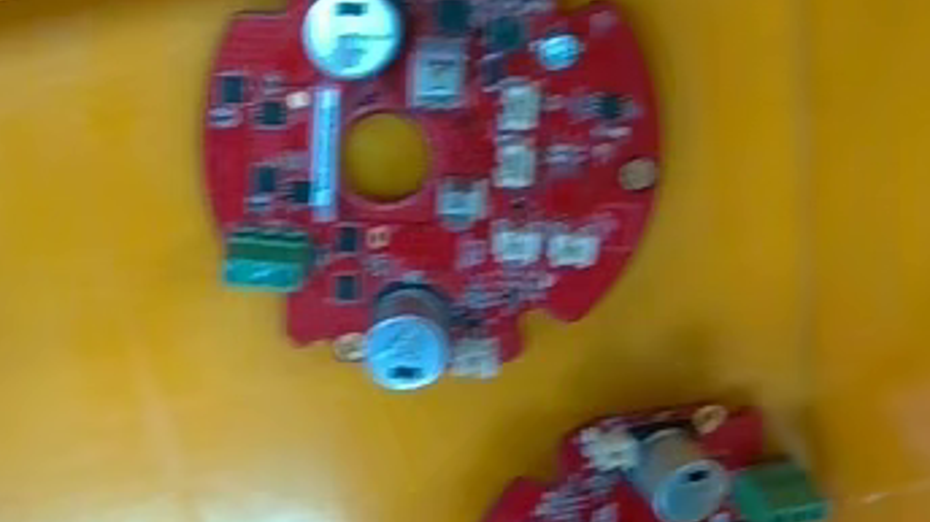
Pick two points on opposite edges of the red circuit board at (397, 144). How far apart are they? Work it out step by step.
Real span ~ 9.0 cm
Edge pixels: (204, 134), (657, 158)
Apparent span = sqrt((657 - 204)**2 + (158 - 134)**2) = 454 px
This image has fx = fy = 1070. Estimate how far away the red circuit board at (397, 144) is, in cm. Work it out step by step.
Distance = focal length * real span / apparent span = 1070 * 9.0 / 454 = 21.2 cm
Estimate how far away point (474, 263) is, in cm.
21.8
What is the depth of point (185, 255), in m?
0.226
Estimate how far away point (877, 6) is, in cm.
18.7
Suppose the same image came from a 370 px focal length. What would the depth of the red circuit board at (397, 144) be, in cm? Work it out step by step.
Distance = focal length * real span / apparent span = 370 * 9.0 / 454 = 7.3 cm
